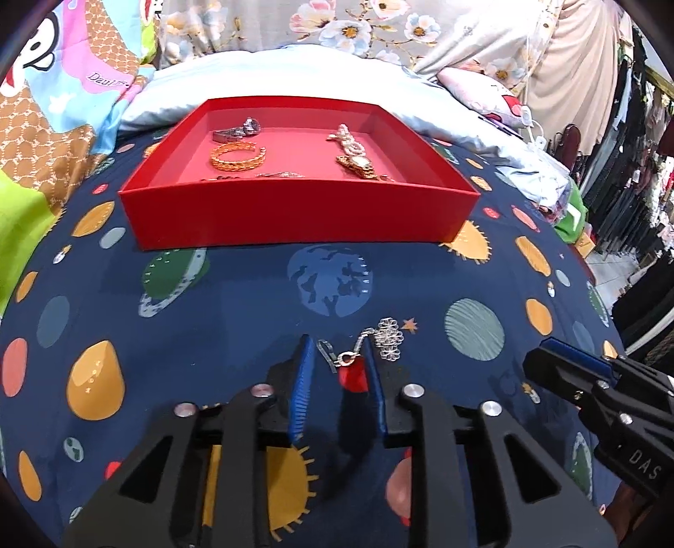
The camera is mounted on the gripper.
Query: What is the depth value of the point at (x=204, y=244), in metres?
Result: It's 0.152 meters away.
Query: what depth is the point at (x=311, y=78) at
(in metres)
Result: Its depth is about 0.459 meters.
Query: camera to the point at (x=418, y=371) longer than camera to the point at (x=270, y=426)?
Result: Yes
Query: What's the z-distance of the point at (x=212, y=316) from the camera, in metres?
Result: Looks like 0.127 meters.
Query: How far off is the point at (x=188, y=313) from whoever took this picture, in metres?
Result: The depth is 0.125 meters.
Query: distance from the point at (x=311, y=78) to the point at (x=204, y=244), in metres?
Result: About 0.519 meters, straight-line.
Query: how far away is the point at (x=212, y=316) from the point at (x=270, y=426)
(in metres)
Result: roughly 0.083 meters
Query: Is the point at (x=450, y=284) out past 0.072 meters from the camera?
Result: Yes
